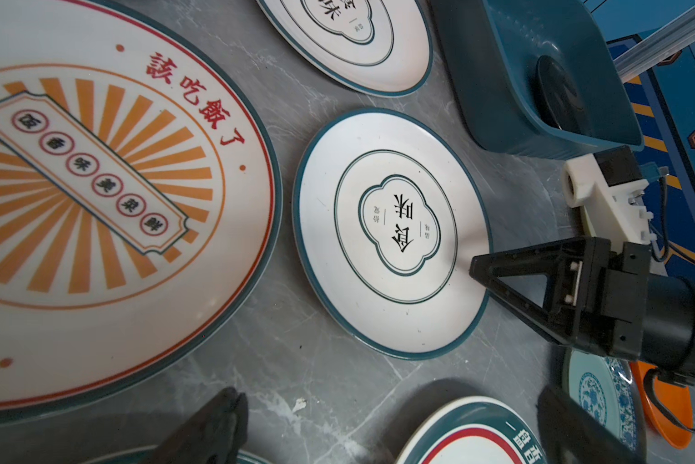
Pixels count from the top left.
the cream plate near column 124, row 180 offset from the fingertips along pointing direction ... 8.7 centimeters
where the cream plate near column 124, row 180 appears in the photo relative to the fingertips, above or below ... above
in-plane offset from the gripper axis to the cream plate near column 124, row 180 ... left by 13.1 centimeters and up by 4.0 centimeters
